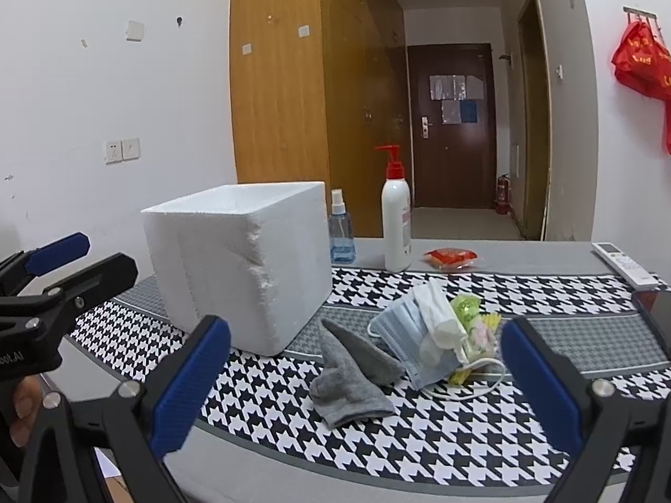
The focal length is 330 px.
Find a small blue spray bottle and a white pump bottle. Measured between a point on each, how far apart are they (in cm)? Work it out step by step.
Small blue spray bottle: pixel (342, 235), depth ~ 57.4 cm
White pump bottle: pixel (397, 219), depth ~ 50.2 cm
Difference in the image plane ~ 9.3 cm
Depth difference = 57.4 - 50.2 = 7.2 cm
Total distance = sqrt(difference in the image plane**2 + depth difference**2) = sqrt(9.3**2 + 7.2**2) = 11.8 cm
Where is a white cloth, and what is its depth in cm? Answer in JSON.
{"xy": [439, 315], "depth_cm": 26.0}
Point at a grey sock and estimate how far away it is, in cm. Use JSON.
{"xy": [351, 373], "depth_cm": 24.4}
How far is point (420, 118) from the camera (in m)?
3.839
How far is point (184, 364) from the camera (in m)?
0.078
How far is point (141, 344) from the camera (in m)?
0.330
